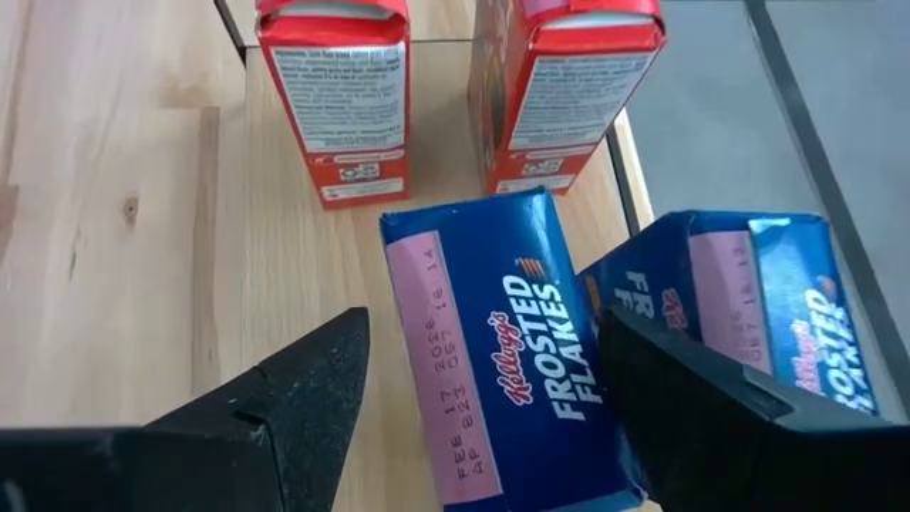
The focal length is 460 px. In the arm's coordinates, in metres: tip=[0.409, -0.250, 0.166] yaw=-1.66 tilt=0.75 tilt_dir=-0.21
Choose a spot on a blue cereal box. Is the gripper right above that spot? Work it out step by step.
Blue cereal box: pixel (505, 377)
Spot straight below the gripper: (497, 331)
Error right in the image ≈ -0.002 m
Error up in the image ≈ -0.012 m
Image right, in the arm's axes = (cos(yaw), sin(yaw)) = (cos(-1.66), sin(-1.66)) = (-0.089, -0.996)
Image up, in the arm's axes = (-sin(yaw), cos(yaw)) = (0.996, -0.089)
Move = error right × image right + error up × image up = -0.002 × (-0.089, -0.996) + (-0.012) × (0.996, -0.089) = (-0.012, 0.003) m
Target = tip + move = (0.409, -0.250) + (-0.012, 0.003) = (0.397, -0.247) m
Distance to move = √((-0.012)² + 0.003²) = 0.012 m
Lined up (within 0.02 m)? 0.012 < 0.02, so yes
